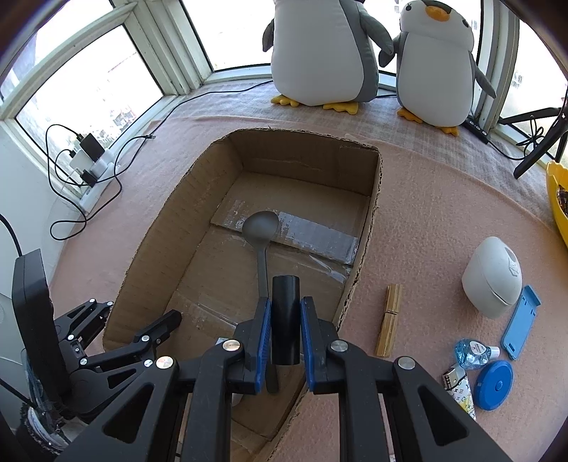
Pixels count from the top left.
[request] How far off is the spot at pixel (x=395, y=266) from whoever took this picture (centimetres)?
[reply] approx. 17.6 centimetres
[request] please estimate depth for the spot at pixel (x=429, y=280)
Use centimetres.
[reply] approx. 16.4 centimetres
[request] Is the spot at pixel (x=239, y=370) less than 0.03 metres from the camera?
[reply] no
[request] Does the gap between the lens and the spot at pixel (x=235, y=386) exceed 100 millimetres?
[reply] no
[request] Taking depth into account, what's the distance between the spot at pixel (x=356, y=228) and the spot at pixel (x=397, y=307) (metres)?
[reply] approx. 0.079 metres
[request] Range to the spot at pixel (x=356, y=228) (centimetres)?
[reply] approx. 19.1 centimetres
